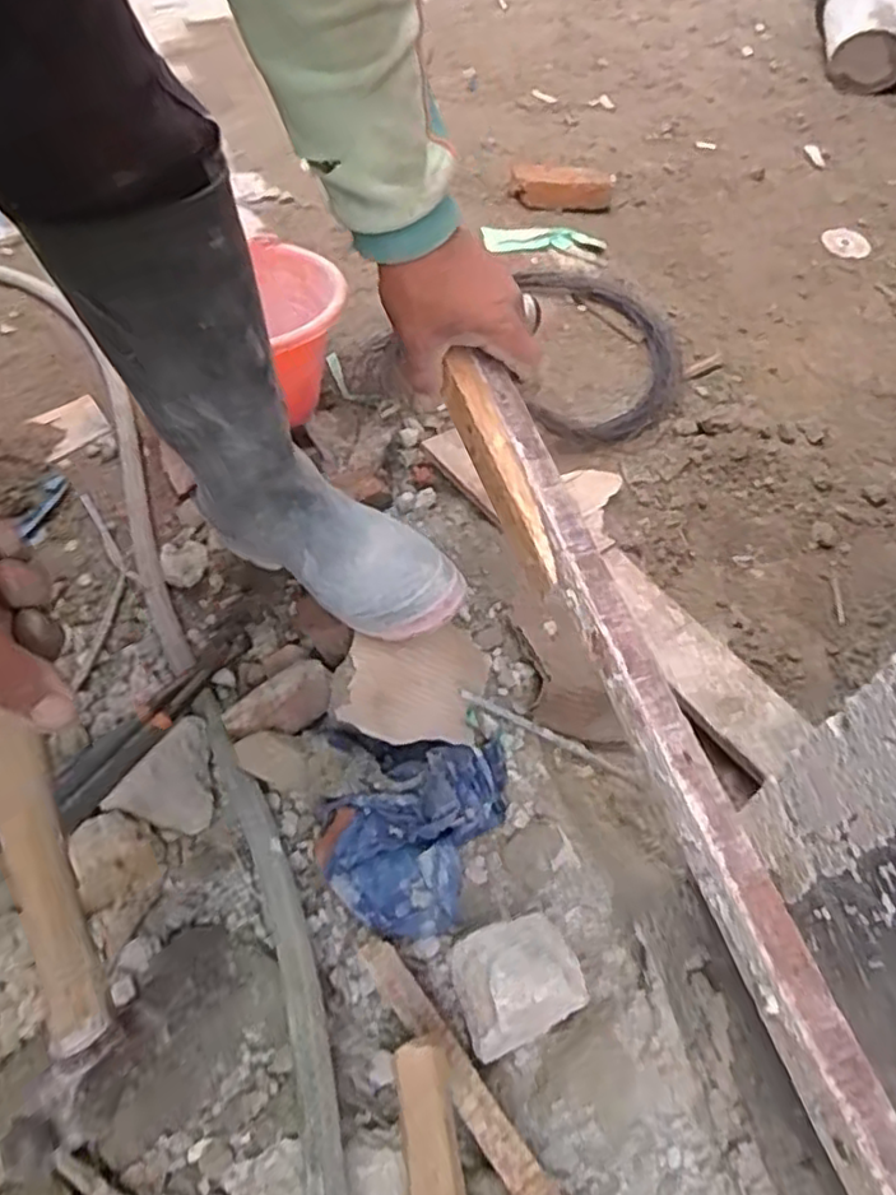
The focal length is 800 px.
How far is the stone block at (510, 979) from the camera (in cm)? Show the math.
Edges: (492, 923), (532, 1044)
Physical size ≈ 7.7 cm
Size in pixels = √((532 − 492)² + (1044 − 923)²) = 127 px
Depth = focal length × physical size ÷ size in pixels = 800 × 7.7 ÷ 127 = 48.5 cm
